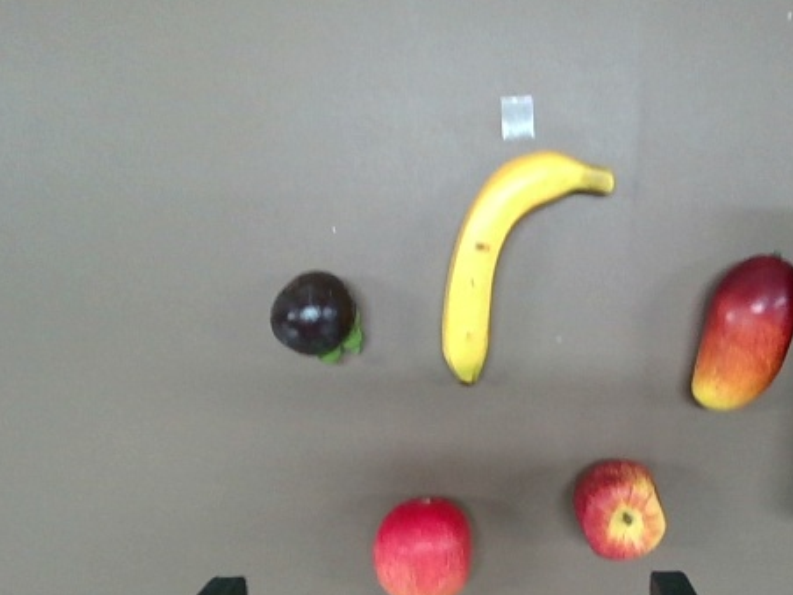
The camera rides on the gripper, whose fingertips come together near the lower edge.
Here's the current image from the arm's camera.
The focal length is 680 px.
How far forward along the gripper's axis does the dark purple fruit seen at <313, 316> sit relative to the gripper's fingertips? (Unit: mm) 318 mm.
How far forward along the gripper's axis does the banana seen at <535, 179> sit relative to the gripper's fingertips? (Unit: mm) 334 mm.
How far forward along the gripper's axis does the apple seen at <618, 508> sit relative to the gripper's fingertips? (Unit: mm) 320 mm.
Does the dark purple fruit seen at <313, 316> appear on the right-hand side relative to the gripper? No.
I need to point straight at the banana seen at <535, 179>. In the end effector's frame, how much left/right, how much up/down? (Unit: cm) 4 cm to the right / 14 cm up.
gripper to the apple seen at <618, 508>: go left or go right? Right.
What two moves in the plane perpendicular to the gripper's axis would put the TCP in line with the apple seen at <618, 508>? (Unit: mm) 98 mm to the right / 93 mm down.
